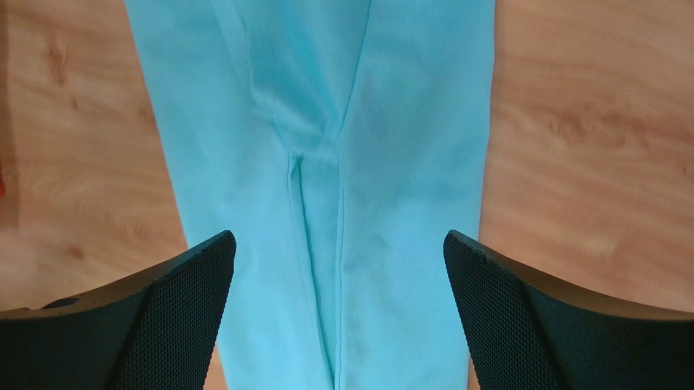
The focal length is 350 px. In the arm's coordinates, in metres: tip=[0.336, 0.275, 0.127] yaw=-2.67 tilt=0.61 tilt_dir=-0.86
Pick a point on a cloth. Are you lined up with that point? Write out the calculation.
Cloth: pixel (319, 96)
Spot straight below the gripper: (367, 175)
Error right in the picture ~ -0.034 m
Error up in the picture ~ 0.054 m
Picture right, in the arm's axes = (cos(yaw), sin(yaw)) = (cos(-2.67), sin(-2.67)) = (-0.891, -0.454)
Picture up, in the arm's axes = (-sin(yaw), cos(yaw)) = (0.454, -0.891)
Move = error right * picture right + error up * picture up = -0.034 * (-0.891, -0.454) + 0.054 * (0.454, -0.891) = (0.055, -0.033) m
Goal = tip + move = (0.336, 0.275) + (0.055, -0.033) = (0.391, 0.242) m
Length of the move = sqrt(0.055**2 + (-0.033)**2) = 0.064 m
Lined up (within 0.02 m)? 0.064 >= 0.02, so no
